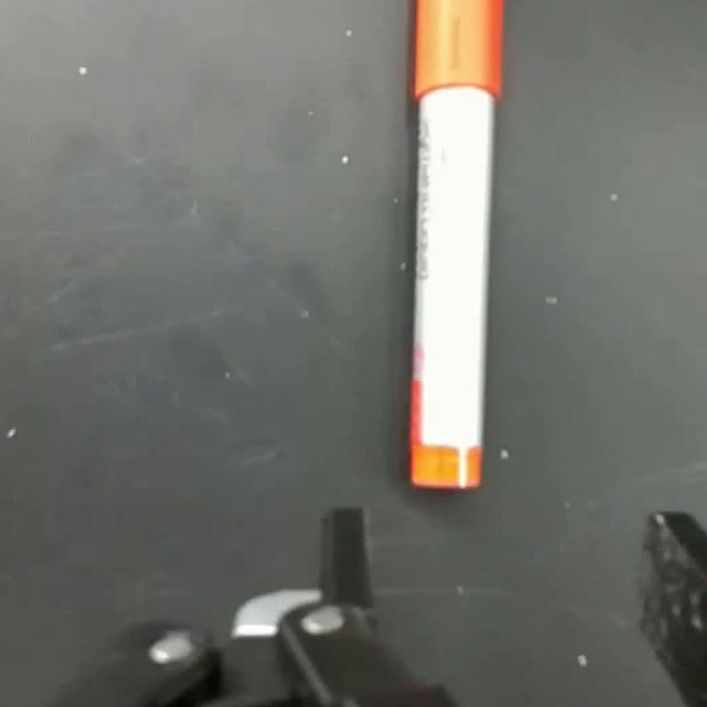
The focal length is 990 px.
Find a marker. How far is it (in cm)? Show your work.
Position in the image: (458, 158)
Edges: (416, 228), (488, 230)
Apparent size = √((488 − 416)² + (230 − 228)²) = 72 px
Actual size ≈ 1.7 cm
Distance = focal length × actual size / apparent size = 990 × 1.7 / 72 = 23.4 cm
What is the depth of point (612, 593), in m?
0.248
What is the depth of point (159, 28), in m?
0.235
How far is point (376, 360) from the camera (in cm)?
24.1
